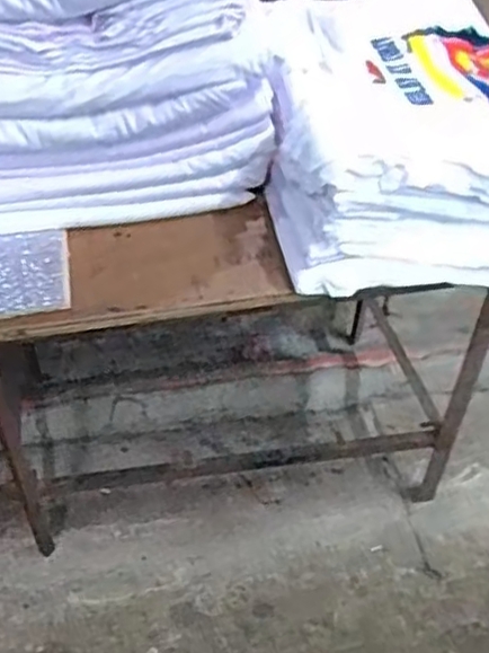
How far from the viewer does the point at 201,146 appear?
115.8 centimetres

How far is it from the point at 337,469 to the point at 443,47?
814 mm

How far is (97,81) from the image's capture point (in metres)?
1.066

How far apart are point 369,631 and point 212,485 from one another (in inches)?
17.10

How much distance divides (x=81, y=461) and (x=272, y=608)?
559mm

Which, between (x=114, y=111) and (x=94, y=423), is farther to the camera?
(x=94, y=423)

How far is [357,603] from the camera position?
1382 mm

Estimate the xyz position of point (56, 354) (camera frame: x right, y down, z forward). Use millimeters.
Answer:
(-480, 76, 1853)

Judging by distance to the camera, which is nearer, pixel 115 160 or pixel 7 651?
pixel 115 160

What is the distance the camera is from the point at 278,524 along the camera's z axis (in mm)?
1521

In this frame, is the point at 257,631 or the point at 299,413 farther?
the point at 299,413

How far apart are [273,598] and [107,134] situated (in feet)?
2.884

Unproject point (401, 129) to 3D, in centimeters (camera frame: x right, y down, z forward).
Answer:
(20.3, -25.4, 107.2)

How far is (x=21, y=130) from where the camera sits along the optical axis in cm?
107.5

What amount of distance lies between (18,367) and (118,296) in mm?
885

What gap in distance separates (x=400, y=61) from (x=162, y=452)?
2.973 ft

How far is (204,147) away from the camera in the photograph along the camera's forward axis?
1.161m

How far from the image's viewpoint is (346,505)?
1584 mm

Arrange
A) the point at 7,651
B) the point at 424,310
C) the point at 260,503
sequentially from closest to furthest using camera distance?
1. the point at 7,651
2. the point at 260,503
3. the point at 424,310

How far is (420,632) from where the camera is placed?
53.49 inches

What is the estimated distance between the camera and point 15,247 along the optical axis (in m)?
1.137

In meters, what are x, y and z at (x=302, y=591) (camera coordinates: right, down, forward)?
(0.111, 0.514, 1.396)

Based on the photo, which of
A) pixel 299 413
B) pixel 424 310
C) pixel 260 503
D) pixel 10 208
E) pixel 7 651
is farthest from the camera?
pixel 424 310
